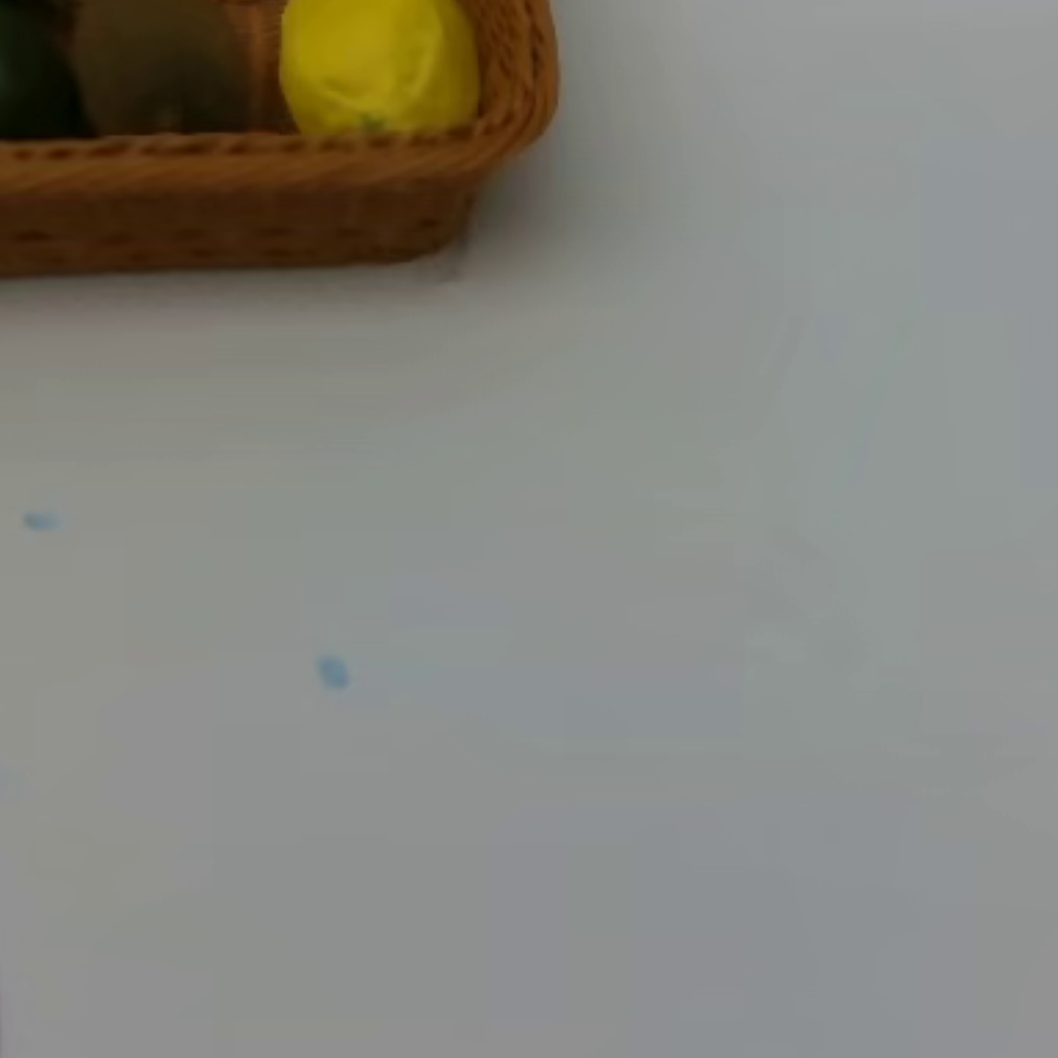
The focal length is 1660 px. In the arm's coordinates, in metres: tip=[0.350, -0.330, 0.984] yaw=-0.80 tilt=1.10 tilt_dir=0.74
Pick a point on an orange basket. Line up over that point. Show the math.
Orange basket: pixel (98, 200)
Going straight down, the gripper lands: below the picture
Gap right in the picture ≈ -0.117 m
Gap up in the picture ≈ 0.287 m
Picture right, in the arm's axes = (cos(yaw), sin(yaw)) = (cos(-0.80), sin(-0.80)) = (0.697, -0.717)
Picture up, in the arm's axes = (-sin(yaw), cos(yaw)) = (0.717, 0.697)
Move = gap right × picture right + gap up × picture up = -0.117 × (0.697, -0.717) + 0.287 × (0.717, 0.697) = (0.124, 0.284) m
Target = tip + move = (0.350, -0.330) + (0.124, 0.284) = (0.474, -0.046) m
Distance to move = √(0.124² + 0.284²) = 0.310 m
Lined up already (within 0.02 m)? 0.310 ≥ 0.02, so no
